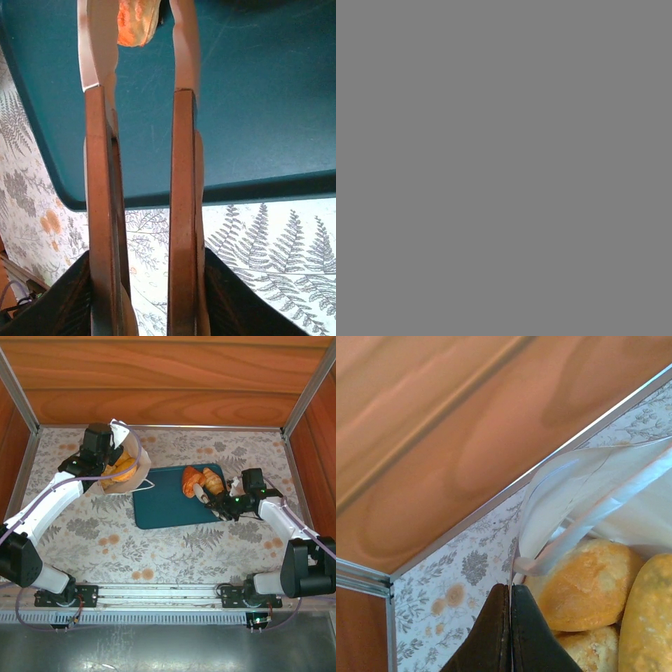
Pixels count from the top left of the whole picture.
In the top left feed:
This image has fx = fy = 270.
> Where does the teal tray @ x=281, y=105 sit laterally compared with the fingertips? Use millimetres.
Approximately 69 mm right.
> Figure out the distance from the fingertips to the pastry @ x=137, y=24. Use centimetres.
approx 12.6 cm
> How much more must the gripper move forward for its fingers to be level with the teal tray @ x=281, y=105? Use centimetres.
Roughly 6.7 cm.
